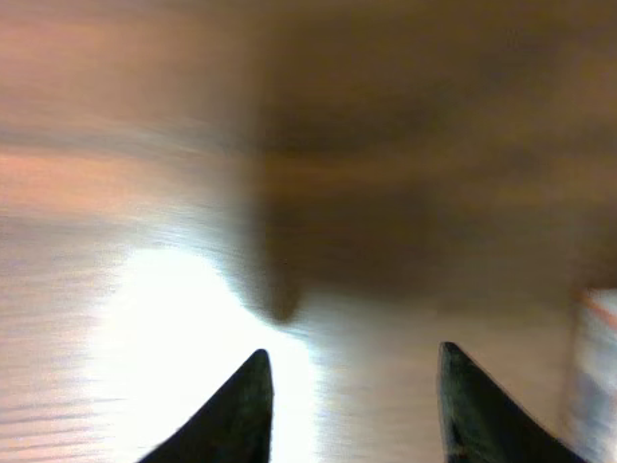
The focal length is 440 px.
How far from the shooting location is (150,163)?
100 mm

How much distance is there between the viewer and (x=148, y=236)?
105mm

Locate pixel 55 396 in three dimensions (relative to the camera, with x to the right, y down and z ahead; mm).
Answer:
(-64, 42, 117)

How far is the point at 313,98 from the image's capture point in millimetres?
95

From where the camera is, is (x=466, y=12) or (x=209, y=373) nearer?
(x=466, y=12)

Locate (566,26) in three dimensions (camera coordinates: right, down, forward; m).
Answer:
(0.057, -0.045, 0.089)

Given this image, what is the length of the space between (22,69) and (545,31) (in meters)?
0.112

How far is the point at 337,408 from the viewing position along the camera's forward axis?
0.116m

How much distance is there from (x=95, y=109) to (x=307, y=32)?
0.048m

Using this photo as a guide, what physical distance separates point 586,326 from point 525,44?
0.241ft

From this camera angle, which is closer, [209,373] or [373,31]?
[373,31]

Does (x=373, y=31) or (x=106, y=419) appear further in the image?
(x=106, y=419)

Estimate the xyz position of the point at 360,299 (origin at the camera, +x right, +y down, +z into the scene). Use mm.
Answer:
(13, 17, 108)

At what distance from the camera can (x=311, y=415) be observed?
0.384ft

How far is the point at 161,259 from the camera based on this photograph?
0.348ft

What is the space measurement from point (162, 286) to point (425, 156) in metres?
0.070

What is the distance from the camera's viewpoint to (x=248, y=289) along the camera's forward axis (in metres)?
0.108

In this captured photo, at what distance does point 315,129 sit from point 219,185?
2.5 centimetres

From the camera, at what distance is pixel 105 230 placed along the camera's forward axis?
104 mm

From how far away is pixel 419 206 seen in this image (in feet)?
0.331
